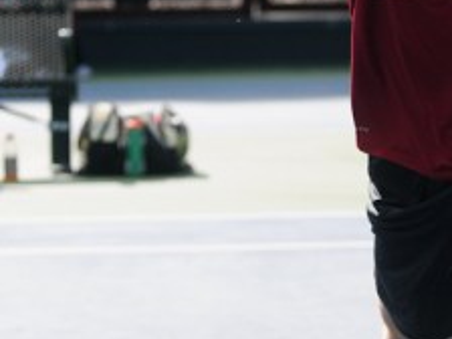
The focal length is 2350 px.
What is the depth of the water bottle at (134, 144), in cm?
1115.6
